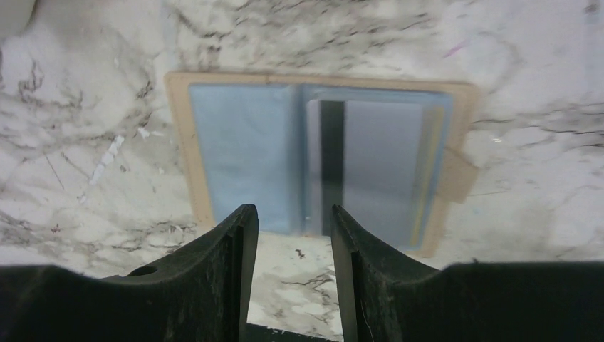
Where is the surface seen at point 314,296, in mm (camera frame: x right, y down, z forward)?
(8, 95, 237)

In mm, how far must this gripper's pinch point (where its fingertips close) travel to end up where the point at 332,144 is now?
45

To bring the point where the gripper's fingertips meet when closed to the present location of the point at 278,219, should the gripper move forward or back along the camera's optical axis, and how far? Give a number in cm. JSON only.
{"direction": "forward", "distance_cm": 5.4}

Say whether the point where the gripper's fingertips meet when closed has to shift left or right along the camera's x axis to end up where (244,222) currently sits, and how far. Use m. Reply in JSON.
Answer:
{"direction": "left", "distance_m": 0.017}

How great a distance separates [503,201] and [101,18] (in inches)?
9.48

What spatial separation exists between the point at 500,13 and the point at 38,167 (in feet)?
1.021

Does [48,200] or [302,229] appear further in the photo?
[48,200]

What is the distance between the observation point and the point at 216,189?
205 millimetres

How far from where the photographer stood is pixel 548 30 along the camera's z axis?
0.417ft

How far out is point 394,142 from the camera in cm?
16.3

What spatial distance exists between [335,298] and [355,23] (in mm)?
187

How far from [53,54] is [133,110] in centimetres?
5.5

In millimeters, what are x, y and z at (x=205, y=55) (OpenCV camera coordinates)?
(-52, -63, 164)

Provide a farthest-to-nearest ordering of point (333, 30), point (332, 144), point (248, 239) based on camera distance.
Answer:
point (332, 144), point (333, 30), point (248, 239)

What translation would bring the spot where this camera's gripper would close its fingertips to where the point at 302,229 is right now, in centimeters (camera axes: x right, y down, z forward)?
(0.4, 1.9, 5.6)

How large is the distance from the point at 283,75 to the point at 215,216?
0.112 metres

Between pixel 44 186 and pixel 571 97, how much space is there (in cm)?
34.6

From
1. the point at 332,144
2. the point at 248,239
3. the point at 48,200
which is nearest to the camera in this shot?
the point at 248,239

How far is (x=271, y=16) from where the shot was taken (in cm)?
14.8

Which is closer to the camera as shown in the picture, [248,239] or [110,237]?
[248,239]

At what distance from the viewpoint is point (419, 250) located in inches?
7.64

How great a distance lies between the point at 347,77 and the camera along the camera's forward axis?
15.3cm

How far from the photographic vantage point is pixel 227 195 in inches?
8.10

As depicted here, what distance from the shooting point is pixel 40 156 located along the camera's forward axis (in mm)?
228

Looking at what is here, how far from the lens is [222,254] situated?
0.088 m

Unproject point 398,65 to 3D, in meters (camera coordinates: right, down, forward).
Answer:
(0.045, -0.051, 0.146)
